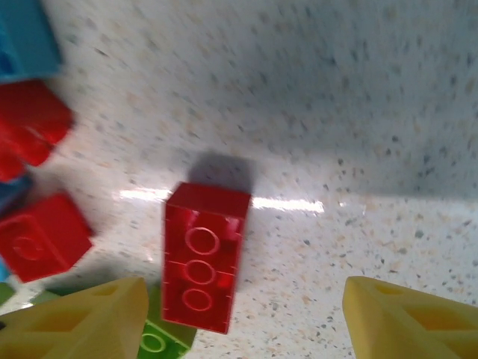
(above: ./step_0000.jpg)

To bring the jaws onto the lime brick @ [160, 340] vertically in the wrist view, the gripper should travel 0.062 metres down.
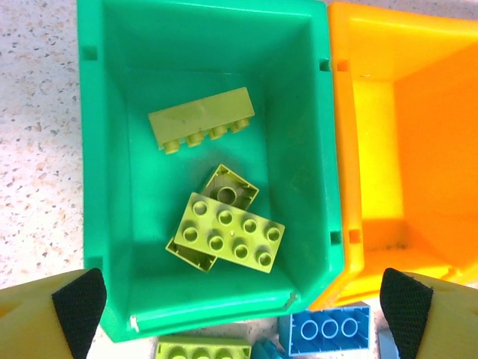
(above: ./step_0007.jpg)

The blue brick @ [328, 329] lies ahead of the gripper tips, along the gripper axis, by 0.069 metres.
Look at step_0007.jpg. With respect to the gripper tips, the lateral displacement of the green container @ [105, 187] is 0.058 metres to the left.
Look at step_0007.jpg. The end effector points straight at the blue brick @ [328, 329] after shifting 0.062 metres to the right and 0.117 metres down.
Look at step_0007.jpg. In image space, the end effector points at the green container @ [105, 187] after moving up.
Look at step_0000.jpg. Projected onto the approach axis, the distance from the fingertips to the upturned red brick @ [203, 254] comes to 0.028 metres.
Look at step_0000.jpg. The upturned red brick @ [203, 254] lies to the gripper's left.
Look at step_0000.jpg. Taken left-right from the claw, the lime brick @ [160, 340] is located 0.041 metres to the left.
